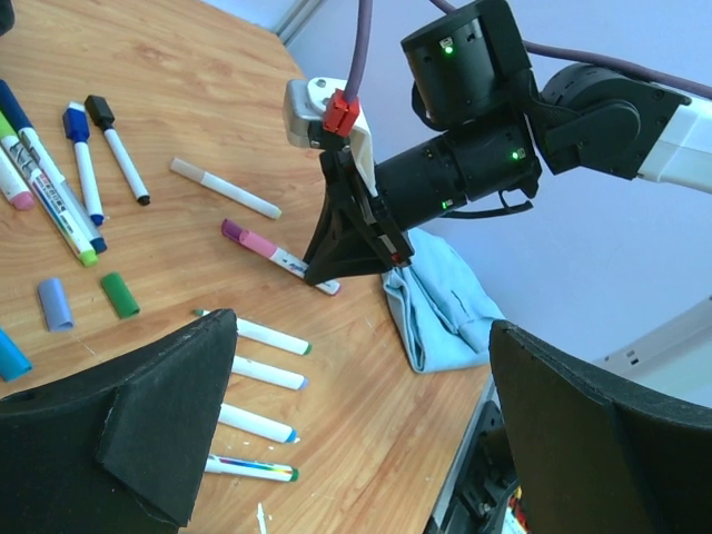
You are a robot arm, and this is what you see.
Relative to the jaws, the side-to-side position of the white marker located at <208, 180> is 15.2 cm to the left.
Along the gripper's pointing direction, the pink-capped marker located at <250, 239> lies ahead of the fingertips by 19.7 cm.
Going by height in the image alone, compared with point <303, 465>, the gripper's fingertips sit higher.
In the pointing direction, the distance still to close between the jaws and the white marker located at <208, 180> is 24.6 cm.
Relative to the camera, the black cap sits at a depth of 35.1 cm.
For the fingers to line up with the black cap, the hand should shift 22.2 cm to the left.
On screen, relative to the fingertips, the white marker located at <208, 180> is higher.
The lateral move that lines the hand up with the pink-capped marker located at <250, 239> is 10.7 cm to the left.
